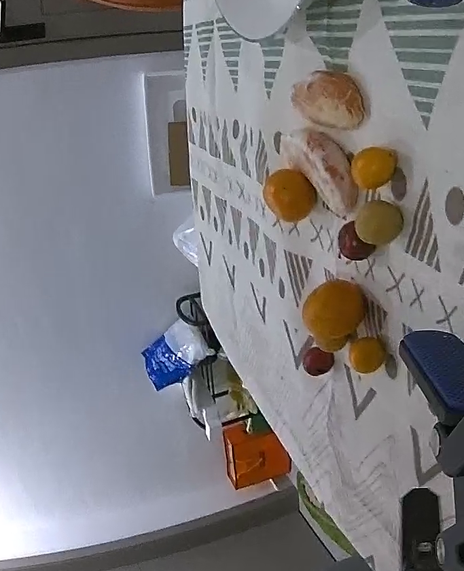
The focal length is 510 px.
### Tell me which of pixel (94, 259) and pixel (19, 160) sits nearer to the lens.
Pixel (19, 160) is closer to the camera.

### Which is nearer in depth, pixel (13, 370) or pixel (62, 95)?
Pixel (62, 95) is in front.

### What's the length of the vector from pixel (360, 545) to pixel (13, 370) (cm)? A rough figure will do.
approx 193 centimeters

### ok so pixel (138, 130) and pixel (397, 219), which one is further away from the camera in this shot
I'd go with pixel (138, 130).

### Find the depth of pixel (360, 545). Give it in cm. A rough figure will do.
It's 44 centimeters away.

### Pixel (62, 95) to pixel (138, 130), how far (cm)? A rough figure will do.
~31 centimeters

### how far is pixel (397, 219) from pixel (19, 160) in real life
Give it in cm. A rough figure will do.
About 168 centimeters, straight-line.

